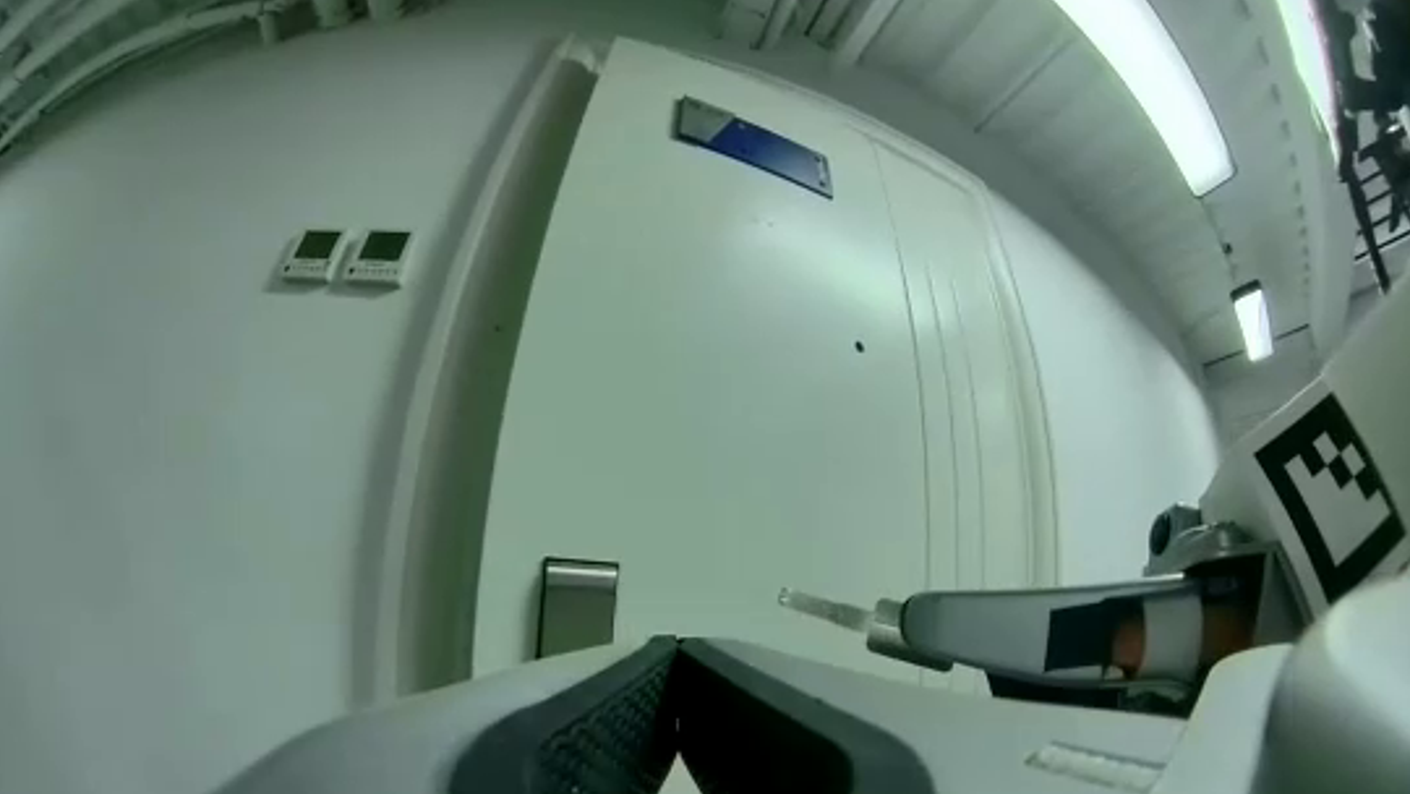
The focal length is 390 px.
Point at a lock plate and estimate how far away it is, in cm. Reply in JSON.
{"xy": [578, 604], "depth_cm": 32.8}
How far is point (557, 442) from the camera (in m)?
0.355
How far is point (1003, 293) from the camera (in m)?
0.687
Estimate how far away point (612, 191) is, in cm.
42.4
